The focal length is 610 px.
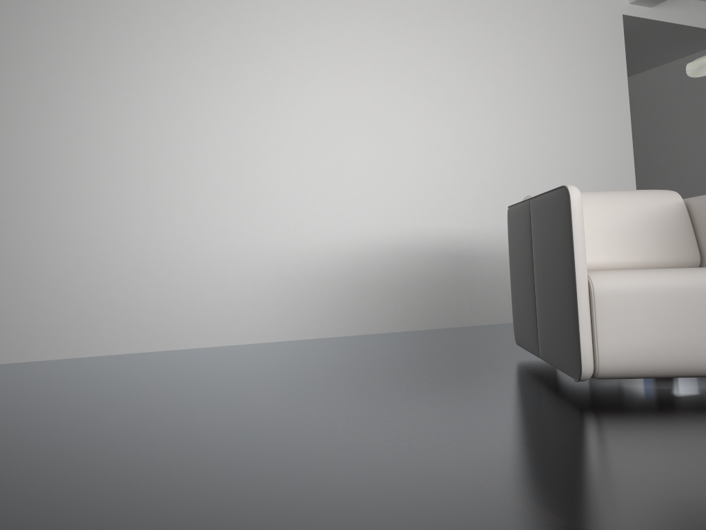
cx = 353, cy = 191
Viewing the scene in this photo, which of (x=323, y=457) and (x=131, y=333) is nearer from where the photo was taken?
(x=323, y=457)

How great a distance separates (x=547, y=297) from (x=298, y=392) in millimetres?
924

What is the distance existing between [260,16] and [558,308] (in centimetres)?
241

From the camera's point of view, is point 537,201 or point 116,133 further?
point 116,133

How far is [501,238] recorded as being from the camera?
4022 mm

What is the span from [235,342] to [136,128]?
1.26 m

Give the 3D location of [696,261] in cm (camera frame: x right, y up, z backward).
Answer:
(136, -28, -241)

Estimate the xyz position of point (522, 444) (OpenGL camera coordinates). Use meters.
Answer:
(0.40, -0.59, -1.43)

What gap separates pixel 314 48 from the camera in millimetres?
3656

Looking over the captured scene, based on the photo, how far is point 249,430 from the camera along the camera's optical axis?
1603mm

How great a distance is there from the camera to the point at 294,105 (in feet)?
11.7

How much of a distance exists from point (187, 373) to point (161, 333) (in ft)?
2.45

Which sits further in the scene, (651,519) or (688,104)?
(688,104)

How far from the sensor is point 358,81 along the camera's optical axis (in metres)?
3.74

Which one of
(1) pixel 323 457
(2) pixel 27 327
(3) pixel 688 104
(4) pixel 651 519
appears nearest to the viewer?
(4) pixel 651 519

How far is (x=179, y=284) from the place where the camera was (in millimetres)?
3203

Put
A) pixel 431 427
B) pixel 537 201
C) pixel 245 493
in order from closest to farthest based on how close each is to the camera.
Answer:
pixel 245 493 < pixel 431 427 < pixel 537 201

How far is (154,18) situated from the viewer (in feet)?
10.9

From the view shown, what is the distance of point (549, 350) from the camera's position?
214cm

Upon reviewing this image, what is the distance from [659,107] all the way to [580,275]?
4891 millimetres

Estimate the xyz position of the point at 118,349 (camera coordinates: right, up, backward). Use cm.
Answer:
(-118, -79, -306)

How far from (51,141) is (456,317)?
2522mm

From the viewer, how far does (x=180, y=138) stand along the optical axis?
3.29 m
